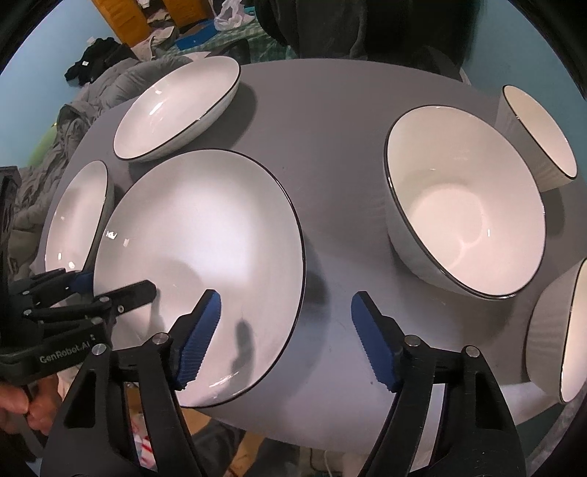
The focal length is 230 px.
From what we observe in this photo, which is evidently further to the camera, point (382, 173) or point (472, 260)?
point (382, 173)

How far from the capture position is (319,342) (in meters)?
0.126

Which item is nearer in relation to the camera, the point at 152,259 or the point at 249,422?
the point at 249,422

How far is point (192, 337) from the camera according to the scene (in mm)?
75

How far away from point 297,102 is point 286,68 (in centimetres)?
7.6

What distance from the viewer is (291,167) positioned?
0.551ft

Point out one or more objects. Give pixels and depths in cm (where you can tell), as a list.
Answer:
- large white bowl [466, 202]: 12.6 cm
- grey padded jacket [73, 121]

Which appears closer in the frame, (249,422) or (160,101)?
(249,422)

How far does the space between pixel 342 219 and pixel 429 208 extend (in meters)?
0.064

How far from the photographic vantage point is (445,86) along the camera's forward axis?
16.9cm

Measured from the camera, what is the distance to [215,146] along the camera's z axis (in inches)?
7.55

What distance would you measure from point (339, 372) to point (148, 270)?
156 mm

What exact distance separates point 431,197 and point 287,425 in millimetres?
184

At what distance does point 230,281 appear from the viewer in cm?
14.1

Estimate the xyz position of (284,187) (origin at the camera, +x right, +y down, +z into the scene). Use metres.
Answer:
(0.000, -0.036, 0.163)

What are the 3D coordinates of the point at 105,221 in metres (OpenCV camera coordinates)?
(-0.168, -0.014, 0.163)

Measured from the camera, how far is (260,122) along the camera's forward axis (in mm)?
191

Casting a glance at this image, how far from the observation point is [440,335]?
11.0 cm
